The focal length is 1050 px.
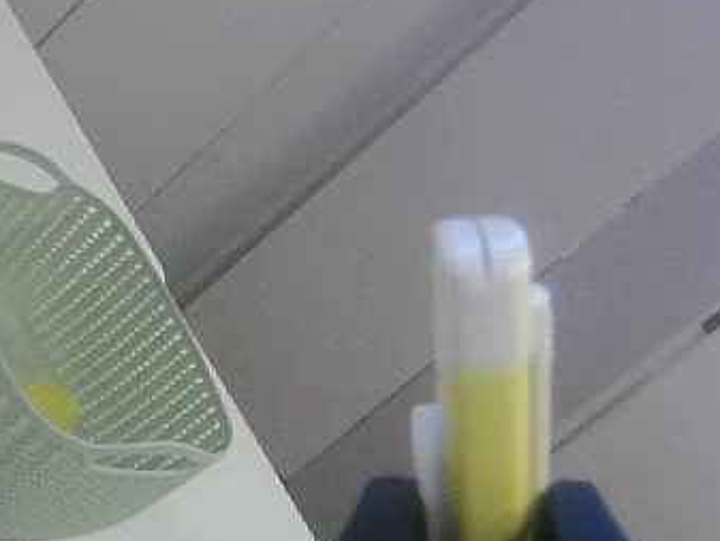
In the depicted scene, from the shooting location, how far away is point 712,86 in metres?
1.856

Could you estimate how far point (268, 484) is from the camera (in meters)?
0.779

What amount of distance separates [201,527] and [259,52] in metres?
1.123

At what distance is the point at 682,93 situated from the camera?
1.871 meters

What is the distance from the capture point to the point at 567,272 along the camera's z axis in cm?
192.3

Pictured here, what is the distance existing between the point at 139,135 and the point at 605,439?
0.871 meters

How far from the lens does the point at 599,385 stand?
1.704m

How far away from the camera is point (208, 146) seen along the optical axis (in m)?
1.791

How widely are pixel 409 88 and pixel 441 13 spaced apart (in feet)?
0.559

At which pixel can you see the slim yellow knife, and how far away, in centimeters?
[492, 447], 10.1 centimeters

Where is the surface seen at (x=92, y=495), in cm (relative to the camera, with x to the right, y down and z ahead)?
(-13.0, 11.0, 53.3)

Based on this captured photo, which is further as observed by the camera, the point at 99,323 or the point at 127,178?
the point at 127,178

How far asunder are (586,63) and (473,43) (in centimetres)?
21.8

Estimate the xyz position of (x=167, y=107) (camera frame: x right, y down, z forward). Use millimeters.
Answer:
(-293, -249, 1657)

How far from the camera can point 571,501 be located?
0.361 ft

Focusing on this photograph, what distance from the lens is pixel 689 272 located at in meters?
1.721

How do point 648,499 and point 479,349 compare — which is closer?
point 479,349

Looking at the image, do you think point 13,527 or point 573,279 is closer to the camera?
point 13,527
